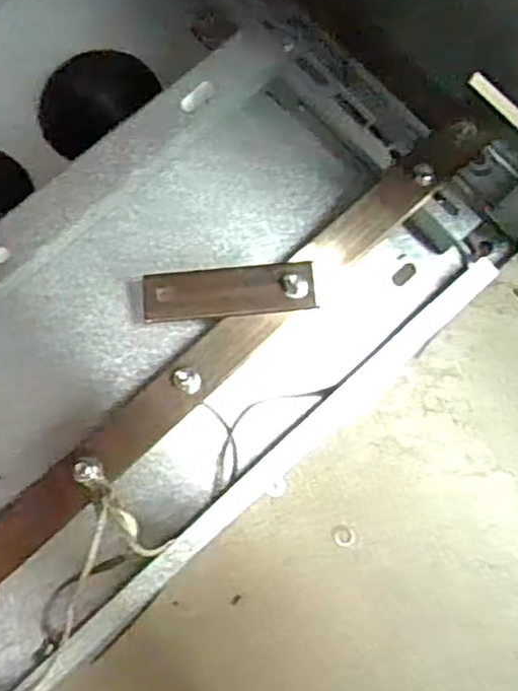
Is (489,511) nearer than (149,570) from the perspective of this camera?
No

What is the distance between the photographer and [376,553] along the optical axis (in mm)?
634

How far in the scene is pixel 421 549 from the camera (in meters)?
0.638

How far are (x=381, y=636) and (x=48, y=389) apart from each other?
33.2 cm

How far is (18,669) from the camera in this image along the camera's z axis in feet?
1.997

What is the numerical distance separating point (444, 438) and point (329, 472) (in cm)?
9.8

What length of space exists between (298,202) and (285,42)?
0.463ft

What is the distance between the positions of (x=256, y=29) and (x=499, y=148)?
0.793 ft

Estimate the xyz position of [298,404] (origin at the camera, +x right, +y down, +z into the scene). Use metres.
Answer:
(0.032, 0.045, 0.629)

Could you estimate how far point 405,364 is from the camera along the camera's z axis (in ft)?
2.110

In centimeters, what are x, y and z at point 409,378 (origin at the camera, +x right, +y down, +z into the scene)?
(12.5, 2.4, 64.2)

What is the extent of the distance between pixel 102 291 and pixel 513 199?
346mm

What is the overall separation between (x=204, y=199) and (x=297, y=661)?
0.380 meters

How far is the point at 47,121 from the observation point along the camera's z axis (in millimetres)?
648

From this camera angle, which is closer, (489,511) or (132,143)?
(132,143)

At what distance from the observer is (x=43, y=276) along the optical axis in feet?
2.032

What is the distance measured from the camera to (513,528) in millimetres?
637

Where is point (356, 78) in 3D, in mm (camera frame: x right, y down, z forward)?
(85, -233, 619)

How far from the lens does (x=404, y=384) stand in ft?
2.106

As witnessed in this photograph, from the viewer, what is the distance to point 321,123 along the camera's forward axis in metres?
0.639
